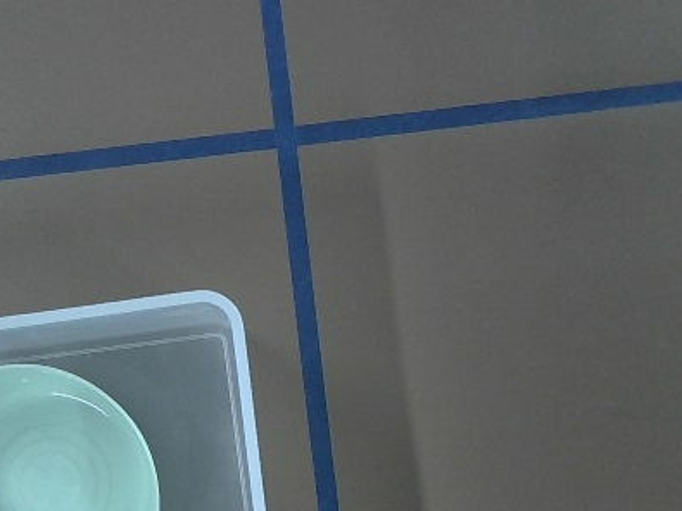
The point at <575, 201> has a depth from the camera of 16 inches.
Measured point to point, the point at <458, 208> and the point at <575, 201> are 2 inches apart.
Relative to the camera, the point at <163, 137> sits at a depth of 15 inches.
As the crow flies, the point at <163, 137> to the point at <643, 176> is 9 inches.
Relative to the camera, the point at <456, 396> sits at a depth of 15 inches.
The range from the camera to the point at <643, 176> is 16 inches.
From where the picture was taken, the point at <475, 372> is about 15 inches away.
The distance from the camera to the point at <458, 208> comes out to 16 inches.
